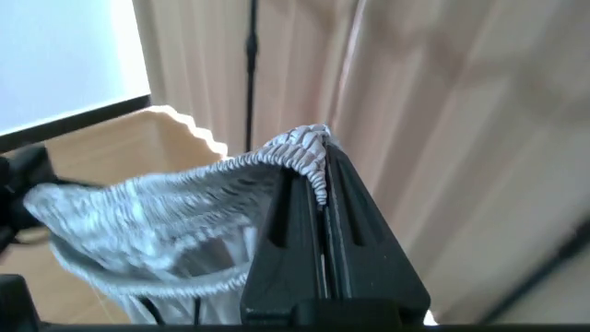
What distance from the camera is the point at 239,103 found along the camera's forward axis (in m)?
1.093

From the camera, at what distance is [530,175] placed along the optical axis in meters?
0.654

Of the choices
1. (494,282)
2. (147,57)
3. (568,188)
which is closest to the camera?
(568,188)

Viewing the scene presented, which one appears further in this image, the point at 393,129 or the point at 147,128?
the point at 147,128

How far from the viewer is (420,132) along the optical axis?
2.479ft

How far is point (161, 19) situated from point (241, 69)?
43.5 centimetres

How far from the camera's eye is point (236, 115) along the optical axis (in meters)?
1.133

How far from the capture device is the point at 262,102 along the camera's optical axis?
1060 millimetres

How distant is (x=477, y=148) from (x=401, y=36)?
1.021ft

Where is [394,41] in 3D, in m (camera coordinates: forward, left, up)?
(0.696, -0.235, 0.292)

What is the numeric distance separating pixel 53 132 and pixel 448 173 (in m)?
1.942

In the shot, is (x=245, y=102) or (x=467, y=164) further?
(x=245, y=102)

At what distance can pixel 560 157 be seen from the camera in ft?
1.987

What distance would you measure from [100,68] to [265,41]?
3.904ft

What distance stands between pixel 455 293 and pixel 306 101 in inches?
31.08

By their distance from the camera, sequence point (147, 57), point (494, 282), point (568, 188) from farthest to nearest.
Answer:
1. point (147, 57)
2. point (494, 282)
3. point (568, 188)

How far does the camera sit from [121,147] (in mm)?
1545

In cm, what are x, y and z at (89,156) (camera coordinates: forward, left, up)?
(148.4, 101.6, 5.0)

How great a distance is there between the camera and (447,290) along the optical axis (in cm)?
98.5

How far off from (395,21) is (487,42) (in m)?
0.195

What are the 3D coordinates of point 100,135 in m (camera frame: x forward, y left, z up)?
(1.605, 1.038, 0.169)

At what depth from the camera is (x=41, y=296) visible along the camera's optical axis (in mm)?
1060
